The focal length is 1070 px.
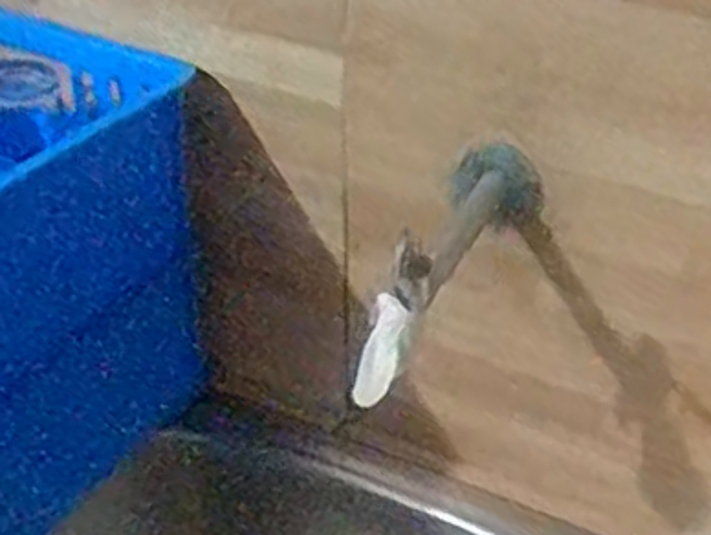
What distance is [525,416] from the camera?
2.593ft

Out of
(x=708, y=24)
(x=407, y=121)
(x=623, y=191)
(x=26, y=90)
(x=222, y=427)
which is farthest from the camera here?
(x=222, y=427)

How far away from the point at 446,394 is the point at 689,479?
0.191 m

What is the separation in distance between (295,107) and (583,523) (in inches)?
15.11

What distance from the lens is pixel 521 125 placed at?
2.157 ft

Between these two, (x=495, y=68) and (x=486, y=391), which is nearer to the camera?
(x=495, y=68)

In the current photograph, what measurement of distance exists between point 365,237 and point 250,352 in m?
0.150

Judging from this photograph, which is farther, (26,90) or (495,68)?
(26,90)

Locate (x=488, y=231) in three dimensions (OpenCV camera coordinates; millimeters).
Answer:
(88, -24, 702)

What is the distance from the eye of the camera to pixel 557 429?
78.1 cm

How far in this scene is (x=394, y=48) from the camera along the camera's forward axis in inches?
26.95

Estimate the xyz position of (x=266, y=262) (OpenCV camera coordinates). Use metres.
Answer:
(-0.068, -0.003, 0.845)

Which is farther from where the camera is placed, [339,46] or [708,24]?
[339,46]

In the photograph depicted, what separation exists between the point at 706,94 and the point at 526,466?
346 millimetres

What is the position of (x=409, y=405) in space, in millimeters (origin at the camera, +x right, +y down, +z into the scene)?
(43, 108, 832)

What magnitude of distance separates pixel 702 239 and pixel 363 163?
246mm

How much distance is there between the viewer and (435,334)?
30.86 inches

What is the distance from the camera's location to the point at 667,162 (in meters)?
0.618

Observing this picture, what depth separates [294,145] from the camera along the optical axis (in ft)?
2.549

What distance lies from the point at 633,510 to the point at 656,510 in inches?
0.84

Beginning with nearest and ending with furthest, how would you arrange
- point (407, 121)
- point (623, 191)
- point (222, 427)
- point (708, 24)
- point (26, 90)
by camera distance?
point (708, 24) < point (623, 191) < point (407, 121) < point (26, 90) < point (222, 427)

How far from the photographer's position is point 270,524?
89.8 cm

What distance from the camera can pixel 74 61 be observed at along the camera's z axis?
0.800 metres
